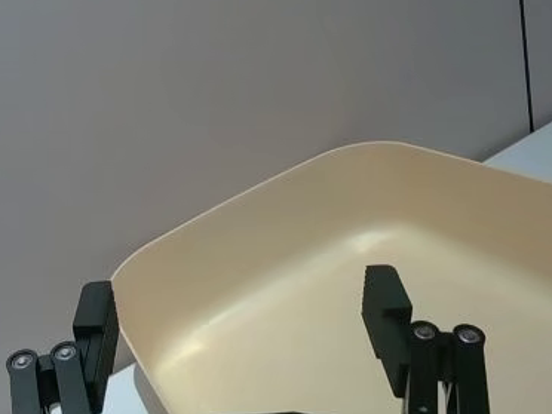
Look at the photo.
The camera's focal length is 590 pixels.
What is the distance between the camera and the box at (241, 255)? Tell me briefly. -> Approximately 0.430 m.
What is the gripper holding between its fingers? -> Nothing
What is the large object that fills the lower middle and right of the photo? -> A cream-coloured plastic bin
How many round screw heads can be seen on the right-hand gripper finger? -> Two
